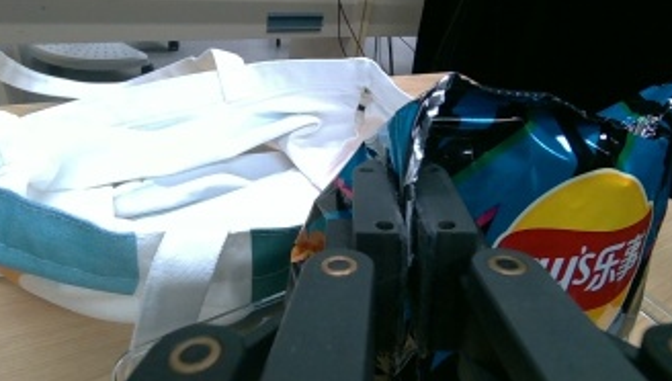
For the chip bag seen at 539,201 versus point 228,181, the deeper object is point 228,181.
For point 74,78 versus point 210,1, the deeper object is point 74,78.
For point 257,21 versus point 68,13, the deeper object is point 257,21.
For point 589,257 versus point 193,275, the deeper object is point 193,275.
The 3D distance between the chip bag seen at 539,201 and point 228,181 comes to 29 cm.
